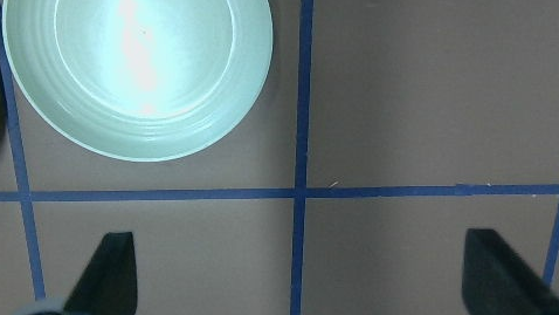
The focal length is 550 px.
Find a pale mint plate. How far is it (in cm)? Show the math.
Pixel: (137, 26)
Edge pixels: (4, 29), (273, 29)
Span in the image = 273 - 4 = 269 px
Physical span ≈ 19.7 cm
Distance from the camera = focal length * physical span / span in the image = 550 * 19.7 / 269 = 40.3 cm
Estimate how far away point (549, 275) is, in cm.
51.9
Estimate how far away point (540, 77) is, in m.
0.45
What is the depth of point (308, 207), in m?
0.49
